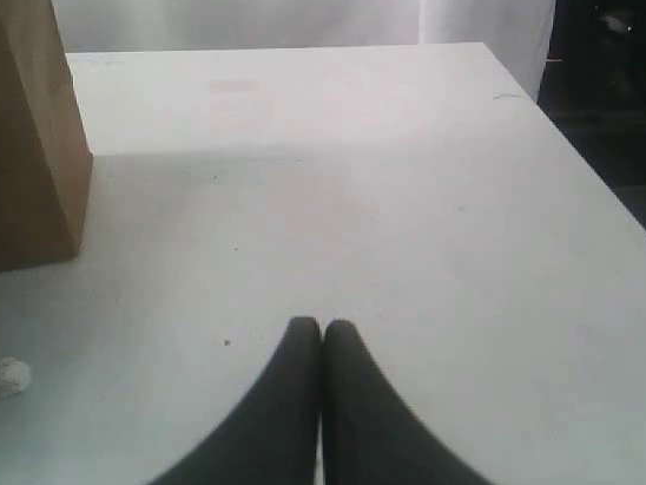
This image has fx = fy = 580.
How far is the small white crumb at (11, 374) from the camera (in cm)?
30.6
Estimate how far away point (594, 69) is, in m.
1.982
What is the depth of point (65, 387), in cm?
31.5
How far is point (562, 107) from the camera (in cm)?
205.5
